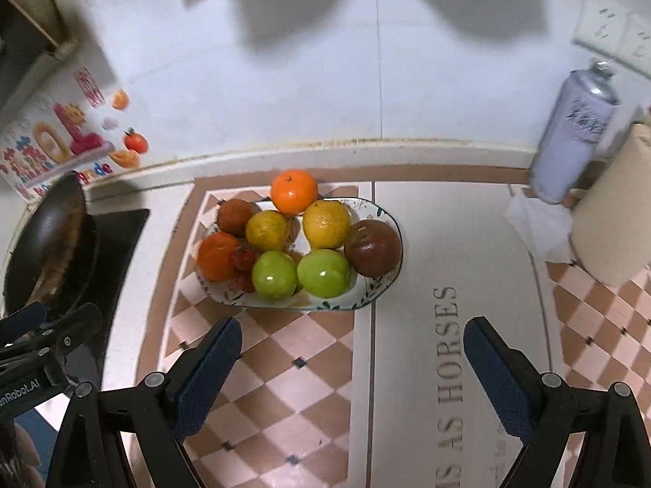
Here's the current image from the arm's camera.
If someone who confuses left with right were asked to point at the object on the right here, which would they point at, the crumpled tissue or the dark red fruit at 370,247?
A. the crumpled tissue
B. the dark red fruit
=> B
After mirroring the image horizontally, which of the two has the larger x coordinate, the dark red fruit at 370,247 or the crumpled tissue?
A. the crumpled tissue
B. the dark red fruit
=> B
